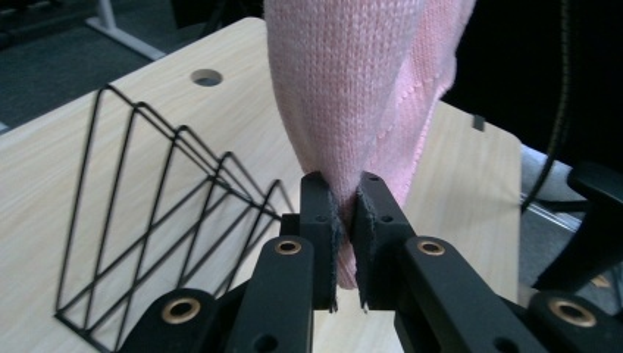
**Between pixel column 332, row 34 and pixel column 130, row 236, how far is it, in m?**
about 0.320 m

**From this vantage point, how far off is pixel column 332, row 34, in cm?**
about 7.3 cm

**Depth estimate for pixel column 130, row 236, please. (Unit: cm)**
about 31.7 cm

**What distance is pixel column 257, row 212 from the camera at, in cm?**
about 36.7 cm

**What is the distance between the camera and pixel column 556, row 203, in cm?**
about 143.7 cm

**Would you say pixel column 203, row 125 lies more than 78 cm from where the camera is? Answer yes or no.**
no

